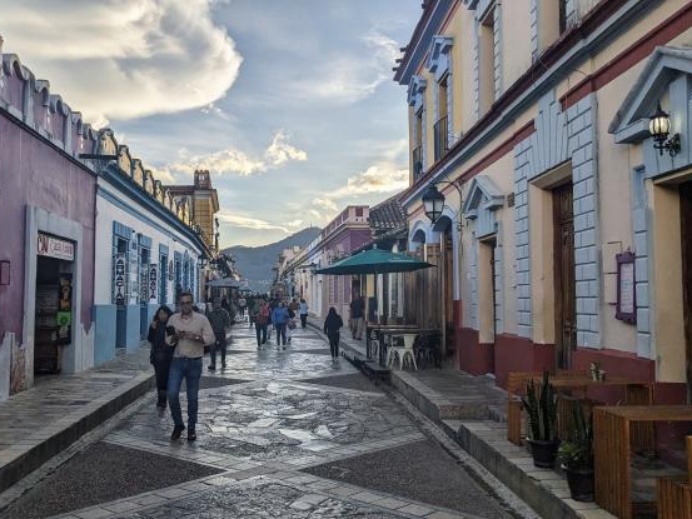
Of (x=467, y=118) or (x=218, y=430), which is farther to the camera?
(x=467, y=118)

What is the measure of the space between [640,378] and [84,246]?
9.81 meters

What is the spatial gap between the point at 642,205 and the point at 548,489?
2906 millimetres

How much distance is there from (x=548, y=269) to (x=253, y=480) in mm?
5090

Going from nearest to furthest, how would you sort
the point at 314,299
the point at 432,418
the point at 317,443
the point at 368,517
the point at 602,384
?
the point at 368,517 < the point at 602,384 < the point at 317,443 < the point at 432,418 < the point at 314,299

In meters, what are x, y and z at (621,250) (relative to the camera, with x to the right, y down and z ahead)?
(2.69, -0.09, 6.91)

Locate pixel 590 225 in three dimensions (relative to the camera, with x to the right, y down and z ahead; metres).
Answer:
(2.61, -0.36, 7.54)

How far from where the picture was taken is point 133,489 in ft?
17.9

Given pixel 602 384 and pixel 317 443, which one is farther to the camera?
pixel 317 443

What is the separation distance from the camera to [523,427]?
22.0 ft

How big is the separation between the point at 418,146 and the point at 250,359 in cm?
686

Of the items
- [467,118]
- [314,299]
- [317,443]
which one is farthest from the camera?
[314,299]

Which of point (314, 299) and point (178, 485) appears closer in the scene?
point (178, 485)

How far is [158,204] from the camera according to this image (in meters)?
18.8

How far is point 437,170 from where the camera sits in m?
14.9

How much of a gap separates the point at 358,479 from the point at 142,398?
5.79 meters

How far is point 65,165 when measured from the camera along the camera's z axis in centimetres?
1141

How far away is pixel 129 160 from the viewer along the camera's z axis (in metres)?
15.8

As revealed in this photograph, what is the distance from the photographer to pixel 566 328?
8980mm

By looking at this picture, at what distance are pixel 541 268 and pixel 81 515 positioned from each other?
21.0 feet

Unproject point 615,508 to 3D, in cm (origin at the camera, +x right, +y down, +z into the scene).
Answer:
(163, 152, 429)

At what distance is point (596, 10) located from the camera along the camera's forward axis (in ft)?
23.3

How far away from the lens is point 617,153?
6.96m
